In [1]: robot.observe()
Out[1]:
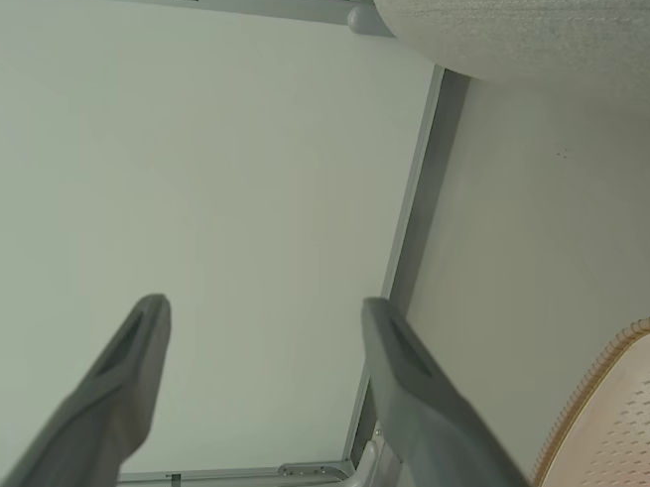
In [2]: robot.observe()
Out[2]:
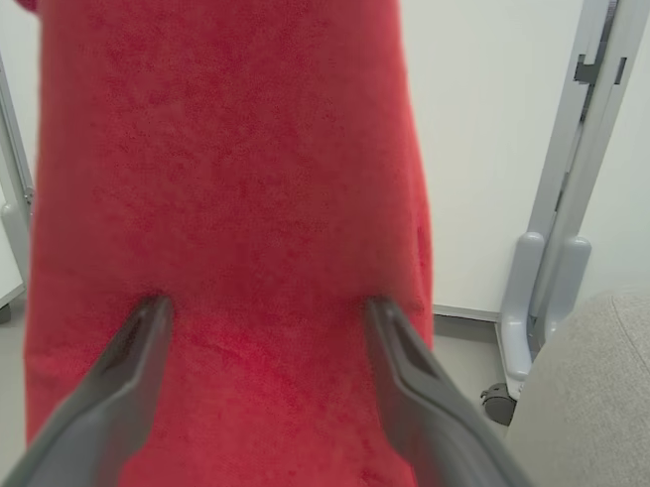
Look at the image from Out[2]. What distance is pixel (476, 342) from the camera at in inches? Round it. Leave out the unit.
37
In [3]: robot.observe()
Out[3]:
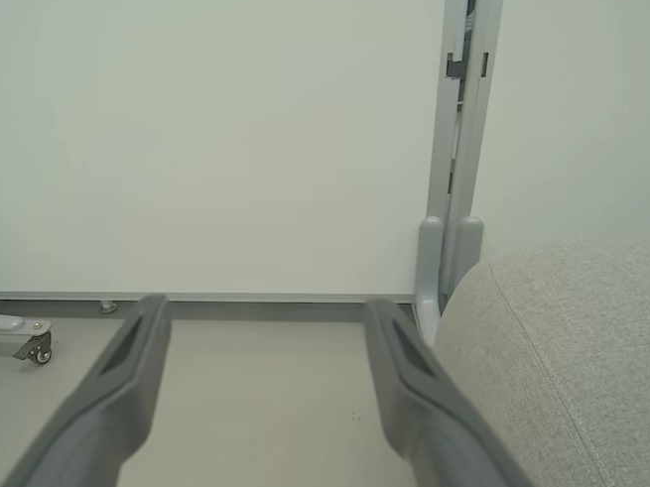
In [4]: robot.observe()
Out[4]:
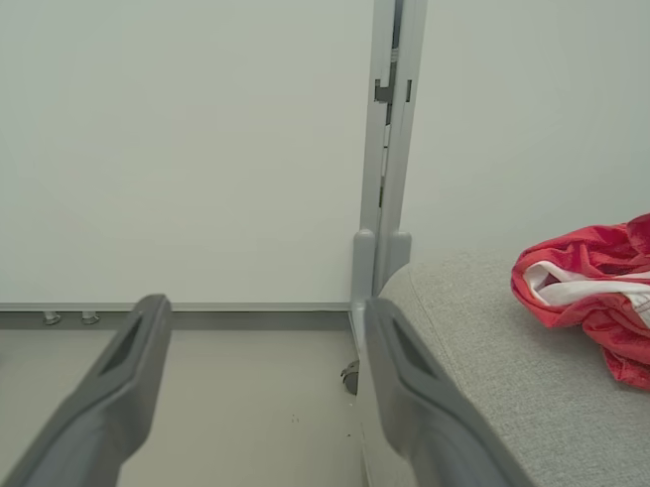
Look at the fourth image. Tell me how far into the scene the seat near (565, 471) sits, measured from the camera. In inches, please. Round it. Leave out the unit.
12
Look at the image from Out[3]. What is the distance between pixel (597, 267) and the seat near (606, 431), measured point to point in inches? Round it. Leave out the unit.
8
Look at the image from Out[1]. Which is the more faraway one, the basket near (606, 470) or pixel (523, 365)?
pixel (523, 365)
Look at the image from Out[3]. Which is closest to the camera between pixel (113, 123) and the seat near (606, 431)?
seat near (606, 431)
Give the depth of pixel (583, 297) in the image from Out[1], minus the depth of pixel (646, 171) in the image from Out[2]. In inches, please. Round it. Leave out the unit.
-5
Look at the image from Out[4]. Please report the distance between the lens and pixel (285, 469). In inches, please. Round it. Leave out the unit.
27
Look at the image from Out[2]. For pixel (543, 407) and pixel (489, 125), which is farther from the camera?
pixel (489, 125)
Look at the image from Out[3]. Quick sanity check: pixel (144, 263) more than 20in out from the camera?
yes
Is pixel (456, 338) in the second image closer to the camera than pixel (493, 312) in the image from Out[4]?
no
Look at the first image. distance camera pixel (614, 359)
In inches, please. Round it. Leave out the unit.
16
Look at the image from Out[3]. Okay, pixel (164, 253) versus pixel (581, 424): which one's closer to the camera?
pixel (581, 424)
